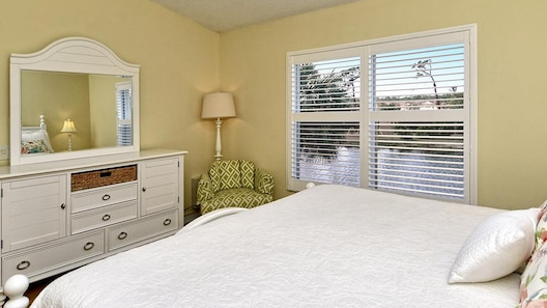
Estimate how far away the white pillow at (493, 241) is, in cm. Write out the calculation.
Endpoints: (448, 282), (539, 209)
True size: about 37.8 cm
Size in pixels = sqrt((539 - 448)^2 + (282 - 209)^2) = 117 px
Focal length: about 340 px
Depth = focal length * true size / size in pixels = 340 * 37.8 / 117 = 109.8 cm
